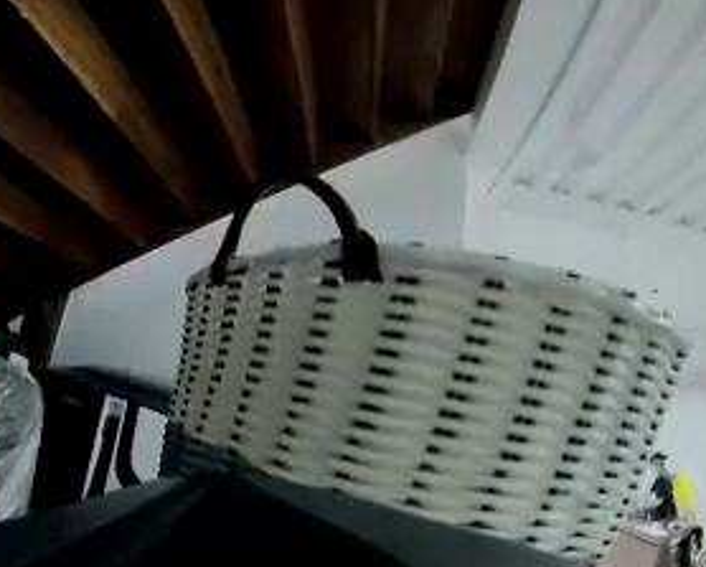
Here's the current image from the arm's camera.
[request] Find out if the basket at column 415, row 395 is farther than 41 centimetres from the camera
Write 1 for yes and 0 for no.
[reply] 0
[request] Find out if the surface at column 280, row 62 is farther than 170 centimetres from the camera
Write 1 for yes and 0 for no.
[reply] 0
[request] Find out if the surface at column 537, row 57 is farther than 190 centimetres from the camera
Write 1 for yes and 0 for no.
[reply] 0
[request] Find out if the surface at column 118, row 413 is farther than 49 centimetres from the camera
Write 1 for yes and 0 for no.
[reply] 1
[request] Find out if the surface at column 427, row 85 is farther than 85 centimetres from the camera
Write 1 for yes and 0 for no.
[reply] 1
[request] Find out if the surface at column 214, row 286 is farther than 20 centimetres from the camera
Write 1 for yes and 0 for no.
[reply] 1
